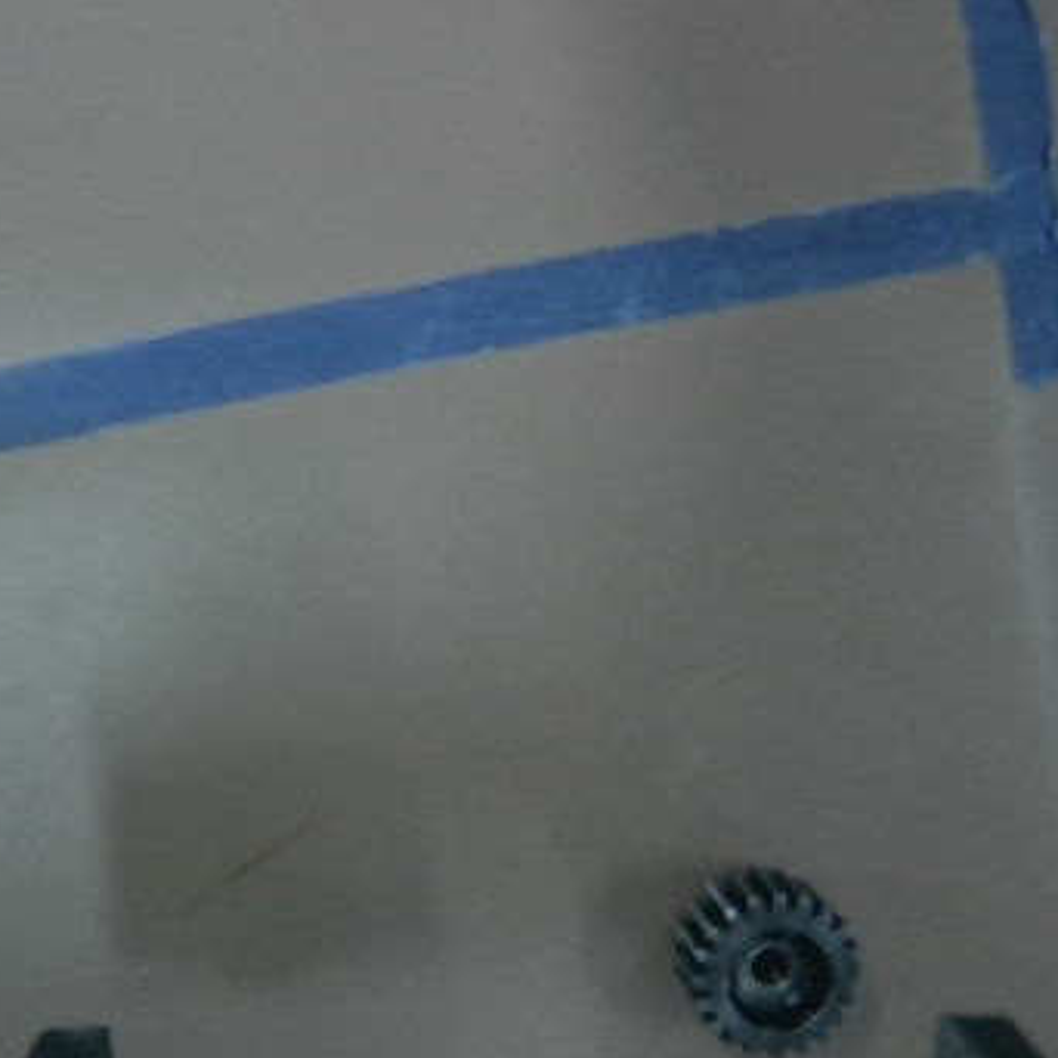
Prompt: Can I get the width of the bearing gear, in inches? Tell me briefly.
Response: Something like 0.9 in.

Prompt: Along the viewing direction, how far away is the bearing gear, in inches? Tell me briefly.
Response: Maybe 7.3 in.

